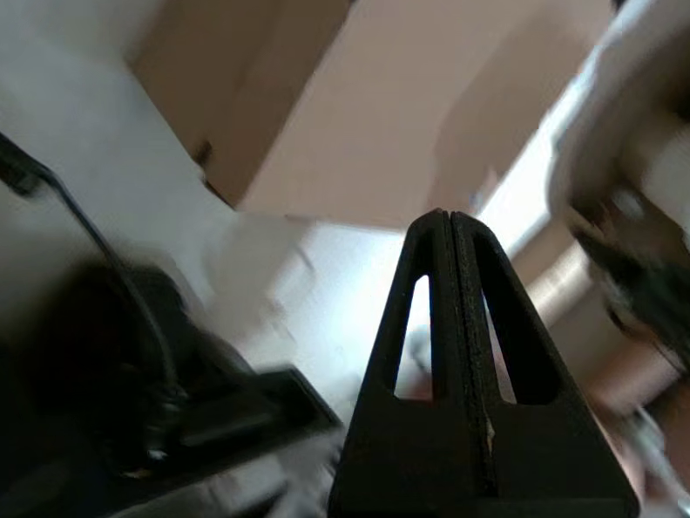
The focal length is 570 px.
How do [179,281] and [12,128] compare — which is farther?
[179,281]

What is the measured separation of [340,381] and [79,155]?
90.7cm

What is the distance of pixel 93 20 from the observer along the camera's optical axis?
425mm

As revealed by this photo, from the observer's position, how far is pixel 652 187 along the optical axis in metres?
1.27

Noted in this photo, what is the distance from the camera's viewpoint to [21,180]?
36.5cm

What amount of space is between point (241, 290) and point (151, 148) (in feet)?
1.02

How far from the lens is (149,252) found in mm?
641

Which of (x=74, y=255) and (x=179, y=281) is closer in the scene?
(x=74, y=255)

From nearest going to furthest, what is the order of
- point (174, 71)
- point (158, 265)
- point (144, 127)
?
1. point (174, 71)
2. point (144, 127)
3. point (158, 265)

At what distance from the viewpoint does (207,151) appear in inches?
14.85

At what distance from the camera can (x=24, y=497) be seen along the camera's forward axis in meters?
0.40

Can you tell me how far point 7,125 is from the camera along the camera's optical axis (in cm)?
44.4

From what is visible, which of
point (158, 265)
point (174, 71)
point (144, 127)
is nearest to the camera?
point (174, 71)

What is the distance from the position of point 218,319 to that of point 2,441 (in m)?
0.40

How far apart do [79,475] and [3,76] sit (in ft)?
0.94

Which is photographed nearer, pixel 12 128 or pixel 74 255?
pixel 12 128

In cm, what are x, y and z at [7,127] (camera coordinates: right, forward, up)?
(-25.0, 44.6, 9.8)

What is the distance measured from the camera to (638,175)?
1294 mm

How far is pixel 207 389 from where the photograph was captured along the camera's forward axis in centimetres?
53.7

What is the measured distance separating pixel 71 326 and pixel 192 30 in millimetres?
334

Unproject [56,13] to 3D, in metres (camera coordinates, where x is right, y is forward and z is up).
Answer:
(-0.198, 0.407, 0.169)

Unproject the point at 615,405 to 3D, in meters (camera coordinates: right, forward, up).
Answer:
(0.758, 1.520, -0.413)

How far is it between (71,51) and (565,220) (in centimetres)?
110.9
